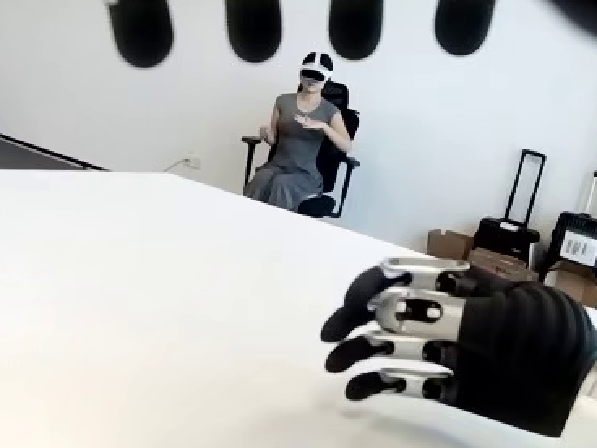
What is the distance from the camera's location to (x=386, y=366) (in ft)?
1.06

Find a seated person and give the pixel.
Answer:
[309,132]

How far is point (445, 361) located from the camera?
0.30m

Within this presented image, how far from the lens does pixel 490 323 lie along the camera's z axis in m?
0.28

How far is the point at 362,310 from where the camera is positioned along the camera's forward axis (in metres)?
0.32

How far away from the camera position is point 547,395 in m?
0.27
